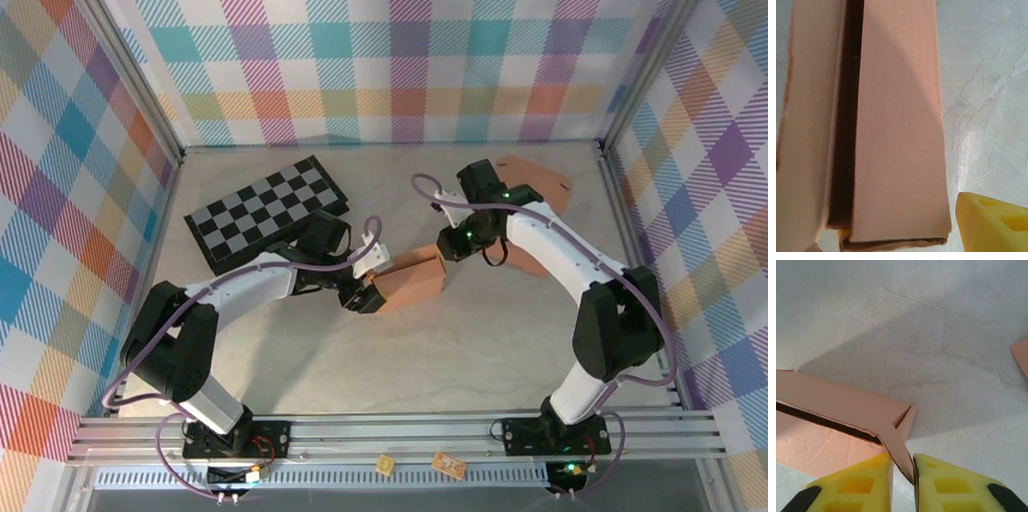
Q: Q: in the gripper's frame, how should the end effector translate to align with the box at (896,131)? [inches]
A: 0.1 inches to the right, 1.5 inches up
